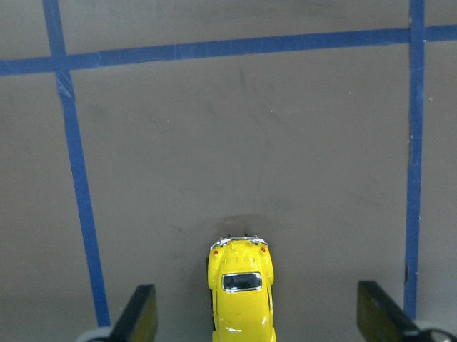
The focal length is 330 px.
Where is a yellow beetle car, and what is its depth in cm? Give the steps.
Position in the image: (240, 265)
Endpoints: (211, 290), (271, 288)
Apparent size = √((271 − 211)² + (290 − 288)²) = 60 px
True size ≈ 4.1 cm
Depth = focal length × true size ÷ apparent size = 330 × 4.1 ÷ 60 = 22.5 cm
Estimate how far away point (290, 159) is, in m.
0.23
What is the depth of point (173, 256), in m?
0.25
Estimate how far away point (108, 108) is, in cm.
22.6
